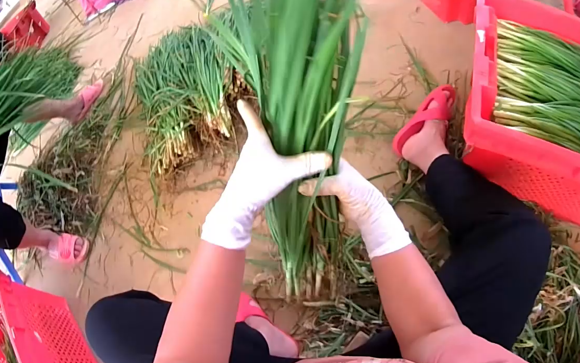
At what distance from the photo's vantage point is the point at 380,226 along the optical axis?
0.405 metres

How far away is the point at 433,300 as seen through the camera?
1.127 ft

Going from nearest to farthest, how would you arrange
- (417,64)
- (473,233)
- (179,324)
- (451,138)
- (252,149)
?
(179,324)
(252,149)
(473,233)
(451,138)
(417,64)

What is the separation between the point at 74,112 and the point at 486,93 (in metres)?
1.424

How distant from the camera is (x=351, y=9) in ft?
1.108

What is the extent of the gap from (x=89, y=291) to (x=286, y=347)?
673mm

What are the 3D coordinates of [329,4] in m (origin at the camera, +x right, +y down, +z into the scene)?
(0.046, -0.201, 0.325)

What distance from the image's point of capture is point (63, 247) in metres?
0.870

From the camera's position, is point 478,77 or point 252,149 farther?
point 478,77

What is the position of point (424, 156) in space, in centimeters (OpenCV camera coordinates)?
(31.2, -5.7, 69.8)

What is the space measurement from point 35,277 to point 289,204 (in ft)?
3.757

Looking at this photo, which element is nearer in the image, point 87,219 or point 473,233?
point 473,233

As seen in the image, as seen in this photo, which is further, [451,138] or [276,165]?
[451,138]

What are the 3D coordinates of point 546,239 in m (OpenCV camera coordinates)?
(0.403, 0.095, 0.380)

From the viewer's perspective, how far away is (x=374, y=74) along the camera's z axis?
0.903 metres

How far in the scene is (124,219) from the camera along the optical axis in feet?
2.954

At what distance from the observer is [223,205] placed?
342mm

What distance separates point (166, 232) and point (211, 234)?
0.603 m

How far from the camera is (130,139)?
1021 millimetres

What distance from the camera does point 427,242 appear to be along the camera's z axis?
0.683 m

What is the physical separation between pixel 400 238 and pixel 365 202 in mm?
68

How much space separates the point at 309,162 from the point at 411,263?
18.1 centimetres

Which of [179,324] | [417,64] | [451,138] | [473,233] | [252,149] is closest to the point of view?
[179,324]
